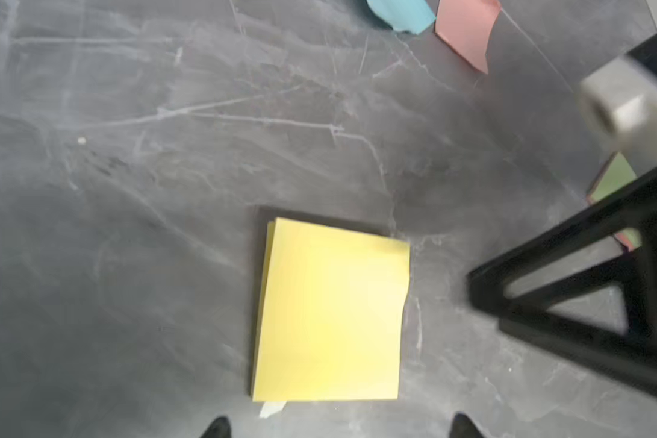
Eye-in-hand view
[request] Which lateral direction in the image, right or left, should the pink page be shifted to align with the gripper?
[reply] left
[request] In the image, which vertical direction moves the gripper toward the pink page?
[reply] up
